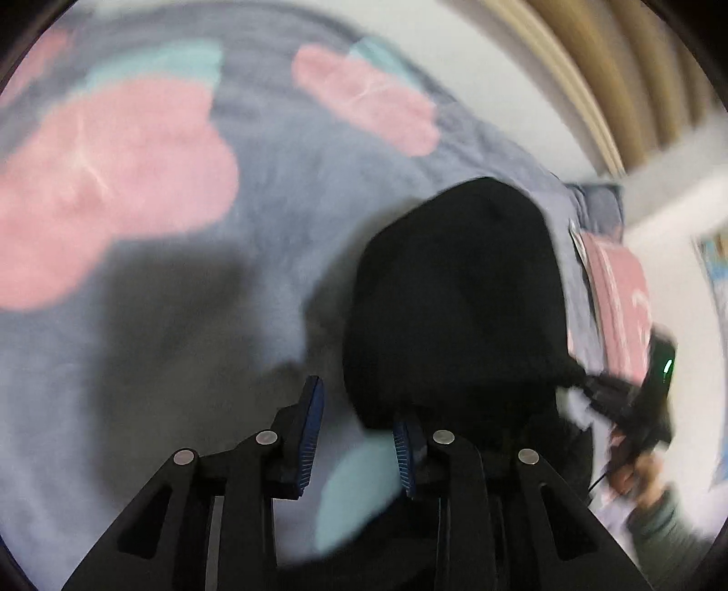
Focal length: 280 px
> From where the camera is, is the spot at pixel [491, 314] the more distant one compared to the spot at pixel [592, 243]? (Y/N)
N
> From the camera, how far is the spot at pixel [523, 453], in millimetres?
approx. 66 mm
> How far into the scene is the spot at pixel [376, 332], counting from the camera, in millimetres?
approx. 140 mm
> Determine the distance from the spot at pixel [457, 468] to the spot at pixel [473, 335]. I need it in millimetres.
approx. 91 mm
> Determine whether the spot at pixel [396, 334] or the spot at pixel [457, 468] is closer to the camera.
the spot at pixel [457, 468]
> How far does the spot at pixel [592, 243] sit from the spot at pixel [523, 453], in millimetres?
approx. 741 mm
> If I'm looking through this camera, how far away is the spot at pixel [473, 335], in millimetres?
approx. 142 mm
